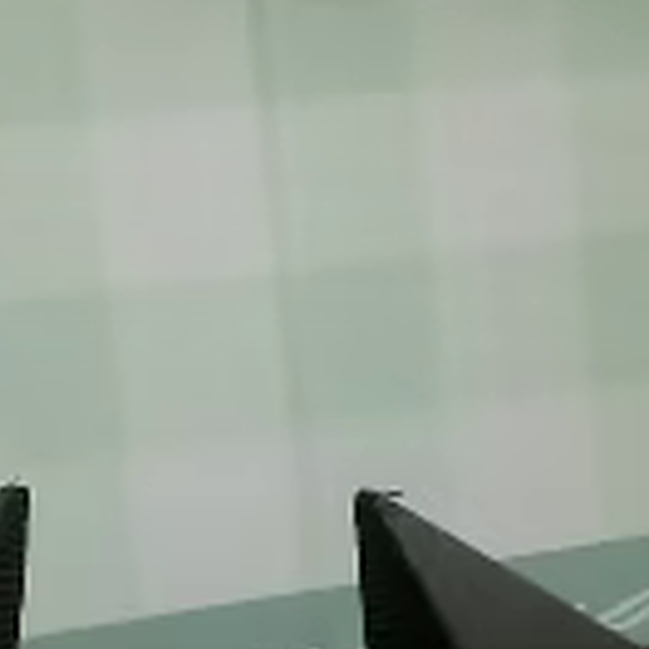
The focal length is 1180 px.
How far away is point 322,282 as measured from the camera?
0.926 feet

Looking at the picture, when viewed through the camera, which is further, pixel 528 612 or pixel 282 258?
pixel 282 258

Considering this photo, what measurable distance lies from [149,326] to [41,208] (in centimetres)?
3.6

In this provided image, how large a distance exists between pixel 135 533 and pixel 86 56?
11.0 centimetres

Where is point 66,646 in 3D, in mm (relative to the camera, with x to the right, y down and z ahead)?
(-60, 75, 269)

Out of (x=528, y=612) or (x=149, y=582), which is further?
(x=149, y=582)

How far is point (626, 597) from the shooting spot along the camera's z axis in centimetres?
30.8

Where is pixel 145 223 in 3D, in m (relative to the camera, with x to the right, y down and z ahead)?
(-0.041, -0.023, 0.270)

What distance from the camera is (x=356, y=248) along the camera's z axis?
0.284 meters

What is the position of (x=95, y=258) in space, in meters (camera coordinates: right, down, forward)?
(-0.052, -0.015, 0.267)

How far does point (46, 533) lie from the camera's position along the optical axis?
0.266m

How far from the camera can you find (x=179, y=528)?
10.82 inches

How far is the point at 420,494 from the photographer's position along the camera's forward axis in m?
0.291

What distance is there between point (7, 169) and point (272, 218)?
0.062m

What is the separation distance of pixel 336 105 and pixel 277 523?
10.0 centimetres

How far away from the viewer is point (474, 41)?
0.954ft

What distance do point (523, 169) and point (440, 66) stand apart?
0.033 m

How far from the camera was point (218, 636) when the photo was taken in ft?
0.914

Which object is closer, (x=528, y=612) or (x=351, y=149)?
(x=528, y=612)

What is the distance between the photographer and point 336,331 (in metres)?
0.284
